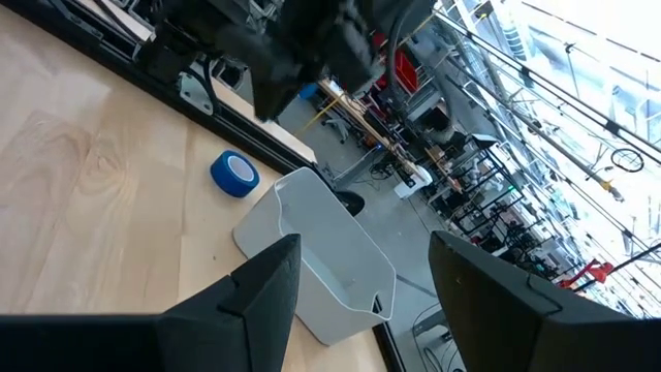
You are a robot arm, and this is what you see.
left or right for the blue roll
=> left
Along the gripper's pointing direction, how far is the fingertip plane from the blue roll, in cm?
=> 30.0 cm
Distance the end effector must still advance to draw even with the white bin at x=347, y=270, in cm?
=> 31.7 cm
